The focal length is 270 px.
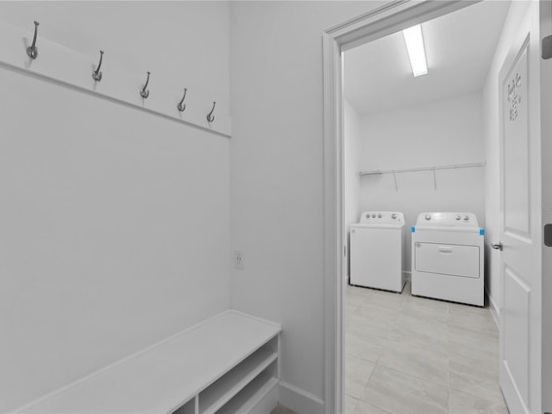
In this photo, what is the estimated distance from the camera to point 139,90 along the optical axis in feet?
3.93

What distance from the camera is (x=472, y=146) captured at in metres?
3.55

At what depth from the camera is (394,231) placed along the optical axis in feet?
11.3

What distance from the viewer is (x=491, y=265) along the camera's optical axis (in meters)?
2.93

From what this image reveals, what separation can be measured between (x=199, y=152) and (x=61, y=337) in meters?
1.01

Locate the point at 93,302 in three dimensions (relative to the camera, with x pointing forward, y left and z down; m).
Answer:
(1.06, 0.73, 0.38)

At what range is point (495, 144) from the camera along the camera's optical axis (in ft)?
8.80

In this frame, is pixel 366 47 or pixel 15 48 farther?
pixel 366 47

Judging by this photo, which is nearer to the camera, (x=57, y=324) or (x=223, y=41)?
(x=57, y=324)

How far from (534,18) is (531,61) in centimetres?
15

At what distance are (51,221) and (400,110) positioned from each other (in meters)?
4.30

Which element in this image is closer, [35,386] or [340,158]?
[35,386]

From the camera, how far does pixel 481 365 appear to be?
1852 millimetres

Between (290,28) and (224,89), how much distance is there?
500 millimetres

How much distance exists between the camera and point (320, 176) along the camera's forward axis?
1.38m

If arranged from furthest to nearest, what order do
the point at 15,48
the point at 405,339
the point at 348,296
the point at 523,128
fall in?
the point at 348,296, the point at 405,339, the point at 523,128, the point at 15,48

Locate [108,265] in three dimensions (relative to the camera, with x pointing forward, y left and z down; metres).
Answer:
(1.10, 0.70, 0.25)

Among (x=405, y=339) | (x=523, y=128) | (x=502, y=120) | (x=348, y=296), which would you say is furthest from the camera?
(x=348, y=296)

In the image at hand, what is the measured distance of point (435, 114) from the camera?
3.78 m

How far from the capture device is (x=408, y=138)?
156 inches

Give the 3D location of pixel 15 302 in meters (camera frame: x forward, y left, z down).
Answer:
(0.86, 0.87, 0.32)

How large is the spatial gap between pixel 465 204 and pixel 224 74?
3.44 metres

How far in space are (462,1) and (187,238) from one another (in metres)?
1.61
